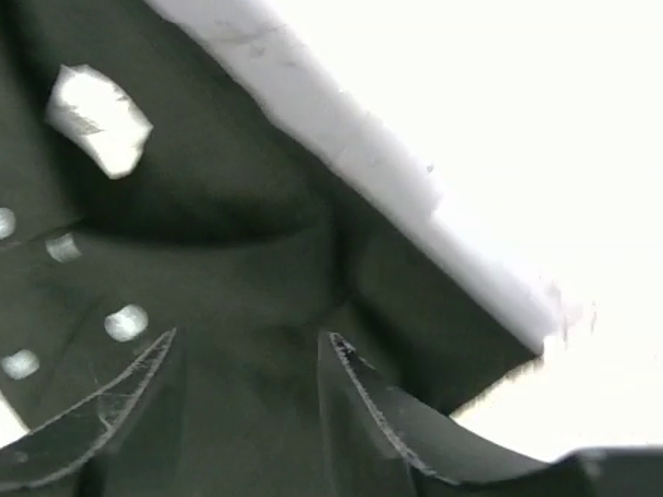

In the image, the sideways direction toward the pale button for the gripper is left.
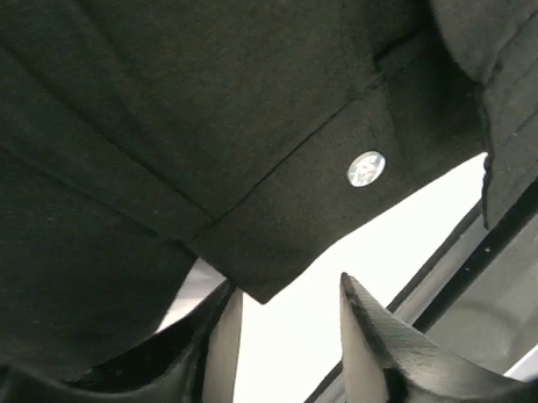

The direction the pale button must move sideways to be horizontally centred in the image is left.
